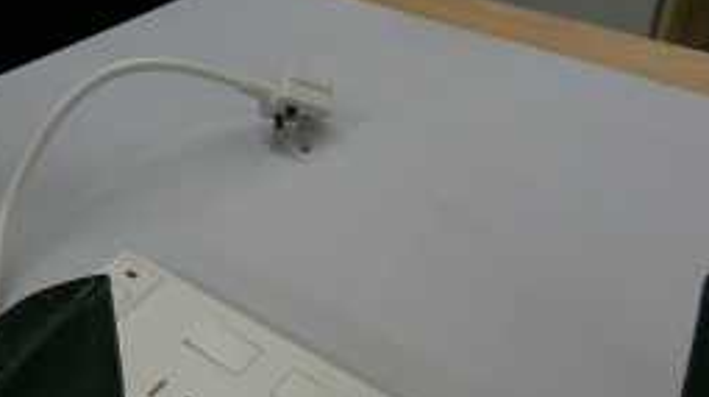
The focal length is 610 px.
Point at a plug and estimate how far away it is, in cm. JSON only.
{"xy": [301, 95], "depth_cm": 33.5}
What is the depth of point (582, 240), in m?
0.276
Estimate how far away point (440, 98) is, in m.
0.377
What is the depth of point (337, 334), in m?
0.251
